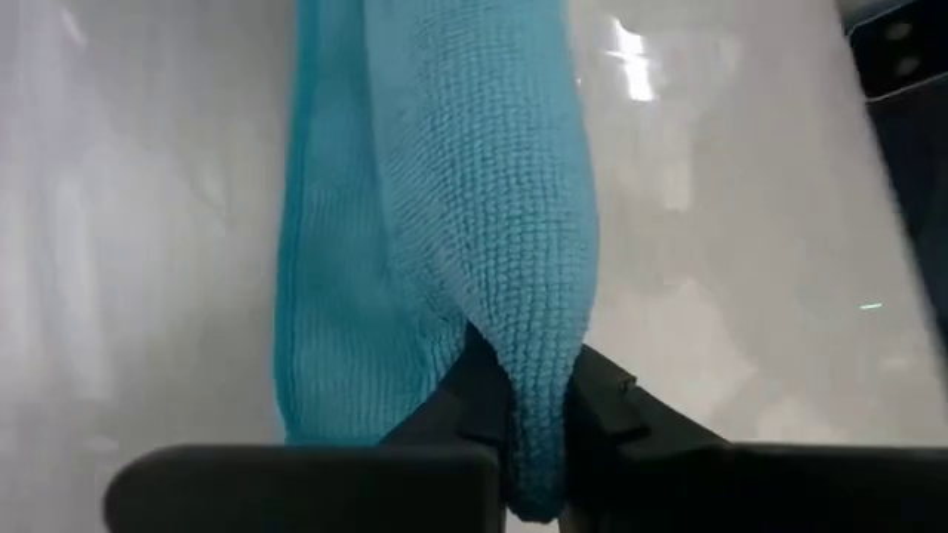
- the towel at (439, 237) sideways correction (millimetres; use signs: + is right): -18
